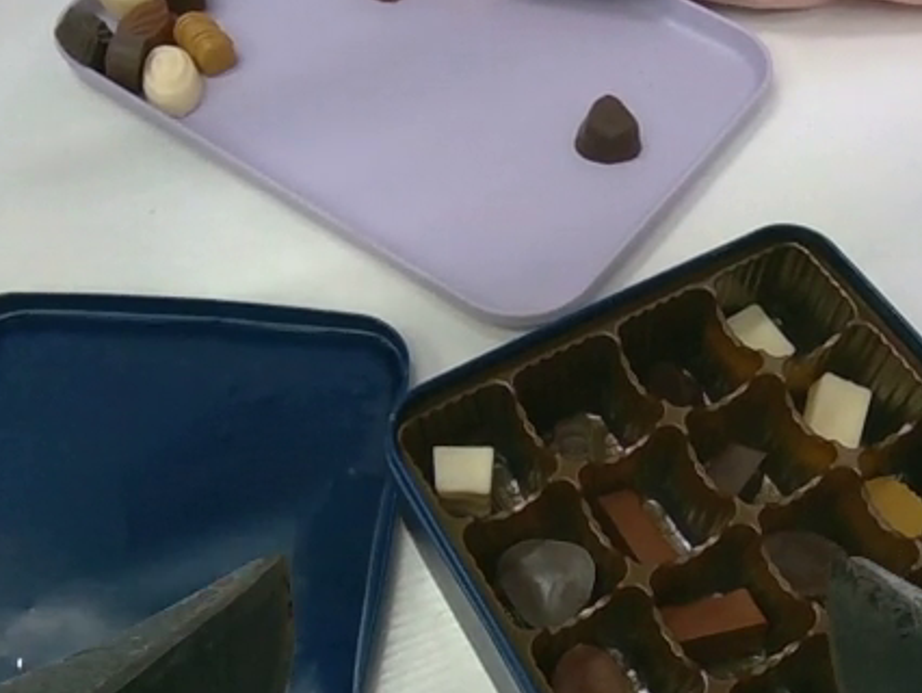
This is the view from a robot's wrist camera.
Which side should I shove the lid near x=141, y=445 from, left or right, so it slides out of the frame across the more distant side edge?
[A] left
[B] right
A

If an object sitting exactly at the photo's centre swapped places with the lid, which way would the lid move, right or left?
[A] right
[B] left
A

